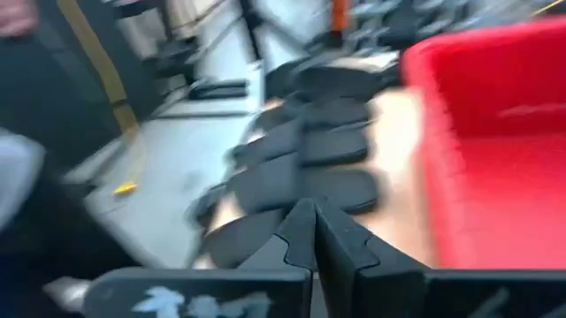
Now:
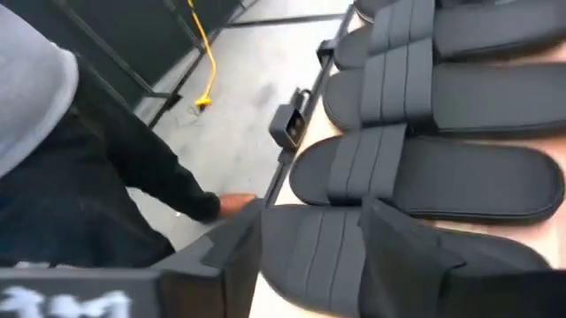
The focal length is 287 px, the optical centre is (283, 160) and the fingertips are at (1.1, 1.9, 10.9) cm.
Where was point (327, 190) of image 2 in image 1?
[234, 257]
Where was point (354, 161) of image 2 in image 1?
[252, 234]
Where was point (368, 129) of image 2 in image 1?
[262, 212]
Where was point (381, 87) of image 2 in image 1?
[269, 184]
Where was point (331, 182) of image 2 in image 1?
[237, 250]
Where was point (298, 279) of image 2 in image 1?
out of view
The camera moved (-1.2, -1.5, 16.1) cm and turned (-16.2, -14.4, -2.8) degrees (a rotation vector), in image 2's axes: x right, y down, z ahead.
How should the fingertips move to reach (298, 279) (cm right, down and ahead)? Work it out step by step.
Match in image 1: out of view, so can't triangulate
Depth ≈ 25.6 cm
Right of the camera = (x - centre x) × depth / focal length = (298 - 283) × 25.6 / 287 = 1.3 cm
Down from the camera = (y - centre y) × depth / focal length = (279 - 160) × 25.6 / 287 = 10.6 cm
From the fingertips = (right, down, depth) - fingertips = (1.3, 10.6, 25.6) - (1.1, 1.9, 10.9) = (0.2, 8.7, 14.7) cm
Between the fingers? no
